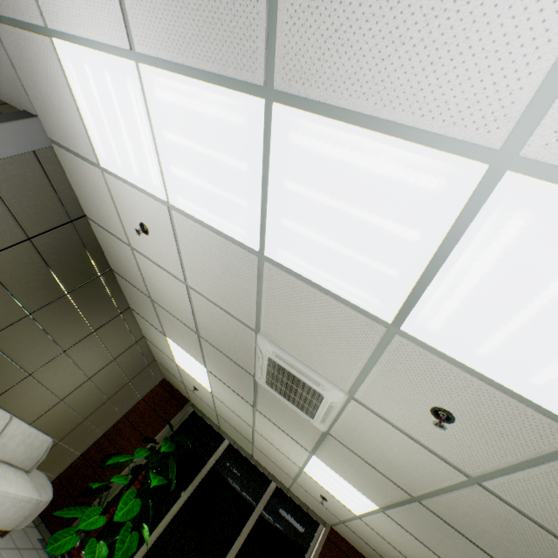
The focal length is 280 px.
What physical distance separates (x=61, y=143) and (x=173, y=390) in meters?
6.04

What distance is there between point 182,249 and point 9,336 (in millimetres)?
3069

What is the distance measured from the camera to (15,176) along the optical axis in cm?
302

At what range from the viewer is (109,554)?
5.19 metres

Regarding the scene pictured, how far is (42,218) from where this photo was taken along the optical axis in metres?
3.41

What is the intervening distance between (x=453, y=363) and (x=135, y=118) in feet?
8.54

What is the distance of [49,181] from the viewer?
10.8 feet

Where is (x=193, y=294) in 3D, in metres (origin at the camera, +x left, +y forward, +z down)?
(0.97, 3.14, 0.17)

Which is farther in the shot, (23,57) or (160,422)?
(160,422)

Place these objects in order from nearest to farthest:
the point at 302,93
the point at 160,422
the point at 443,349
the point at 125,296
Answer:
1. the point at 302,93
2. the point at 443,349
3. the point at 125,296
4. the point at 160,422

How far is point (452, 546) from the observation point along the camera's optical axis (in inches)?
112

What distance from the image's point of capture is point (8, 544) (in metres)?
4.23

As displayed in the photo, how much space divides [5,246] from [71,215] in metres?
0.77

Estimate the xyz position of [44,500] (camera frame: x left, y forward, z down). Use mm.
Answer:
(3826, 4543, 3613)

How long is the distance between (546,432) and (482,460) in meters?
0.58

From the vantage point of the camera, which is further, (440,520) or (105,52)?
(440,520)

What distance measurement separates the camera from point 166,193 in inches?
91.5

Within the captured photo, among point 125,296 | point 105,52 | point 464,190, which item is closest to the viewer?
point 464,190

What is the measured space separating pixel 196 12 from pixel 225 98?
0.35 m

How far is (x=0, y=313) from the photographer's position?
352cm

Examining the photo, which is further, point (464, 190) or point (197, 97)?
point (197, 97)

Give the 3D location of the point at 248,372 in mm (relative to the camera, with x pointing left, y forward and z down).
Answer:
(390, 3520, 1182)

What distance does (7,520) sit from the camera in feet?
13.3
